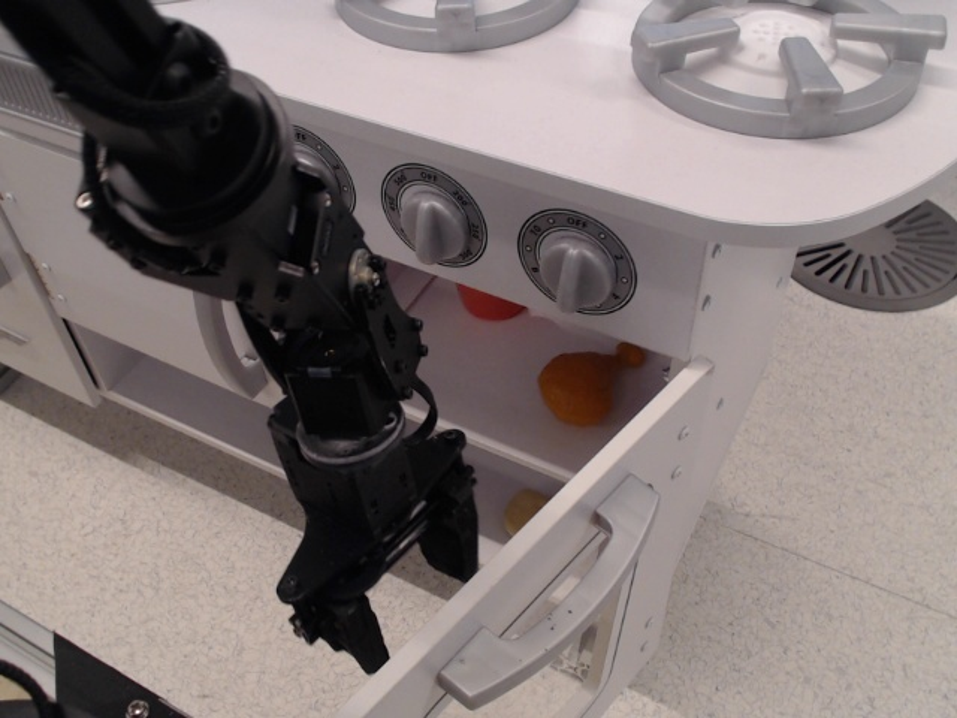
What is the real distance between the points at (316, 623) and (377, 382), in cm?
9.8
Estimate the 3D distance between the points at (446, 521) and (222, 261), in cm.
17.6
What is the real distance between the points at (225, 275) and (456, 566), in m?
0.195
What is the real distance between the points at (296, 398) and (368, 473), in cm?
4.0
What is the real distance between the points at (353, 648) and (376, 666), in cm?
2.1
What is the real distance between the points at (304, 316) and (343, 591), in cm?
11.8
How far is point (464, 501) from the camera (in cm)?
38.5
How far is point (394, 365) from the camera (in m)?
0.314
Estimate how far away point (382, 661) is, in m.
0.373
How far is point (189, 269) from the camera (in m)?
0.267
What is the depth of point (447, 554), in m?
0.406
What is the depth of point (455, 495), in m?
0.381
